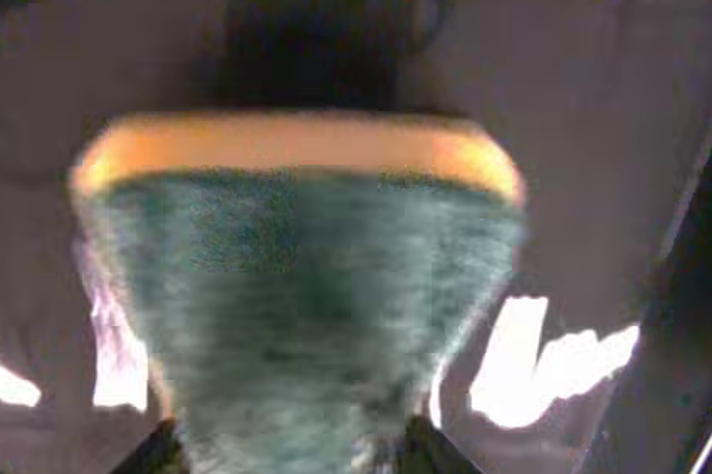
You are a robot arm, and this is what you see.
how should u move the fingers to reach the green-and-yellow scrubbing sponge at (298, 286) (side, height, depth) right by 0.0 in / up by 1.5 in / back by 0.5 in
